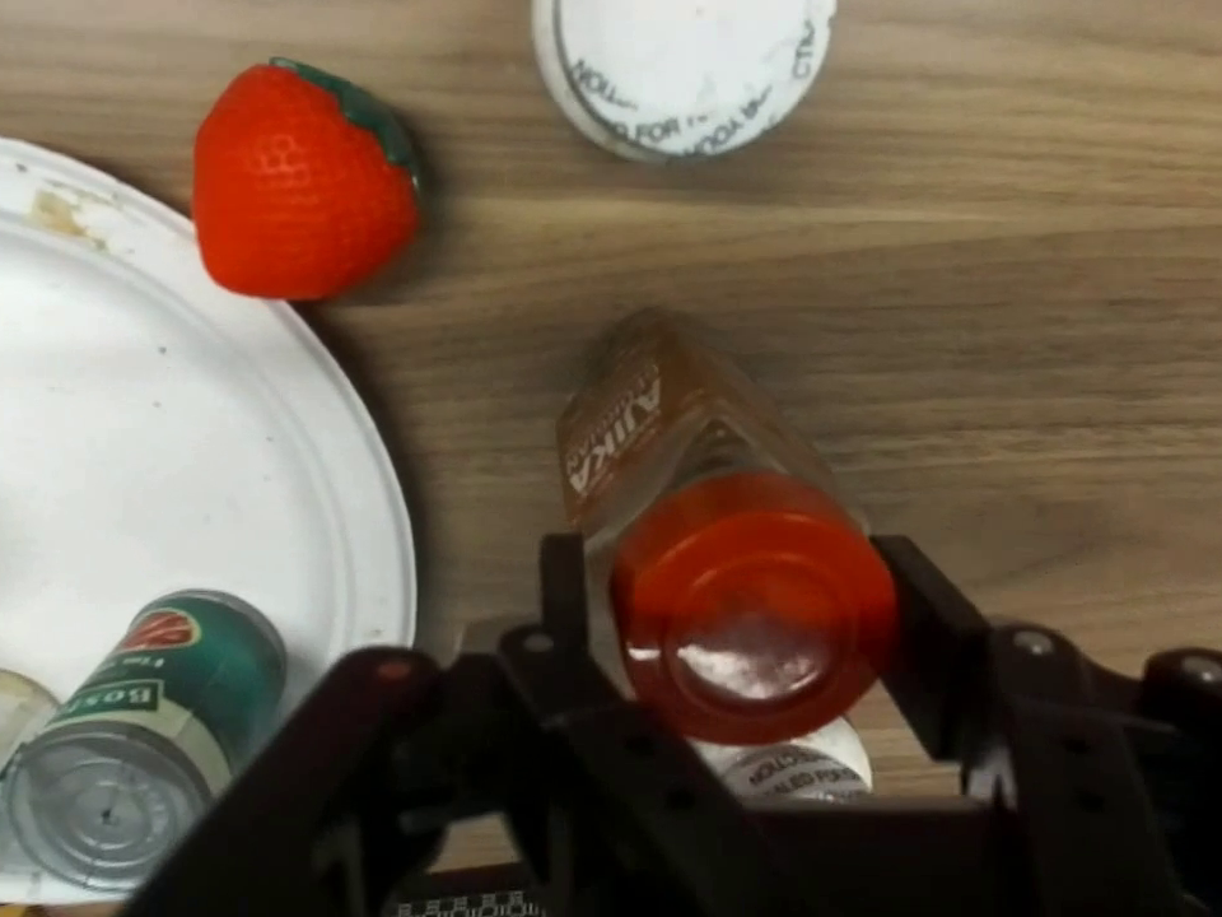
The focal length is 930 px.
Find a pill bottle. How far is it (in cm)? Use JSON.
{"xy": [685, 69], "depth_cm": 13.4}
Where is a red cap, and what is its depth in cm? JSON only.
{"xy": [745, 611], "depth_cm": 14.3}
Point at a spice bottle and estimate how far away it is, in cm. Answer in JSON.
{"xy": [726, 529], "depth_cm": 14.0}
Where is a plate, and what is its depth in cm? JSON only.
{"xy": [33, 333], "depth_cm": 22.8}
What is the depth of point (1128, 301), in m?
0.236
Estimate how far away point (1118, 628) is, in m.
0.275
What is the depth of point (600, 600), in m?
0.157
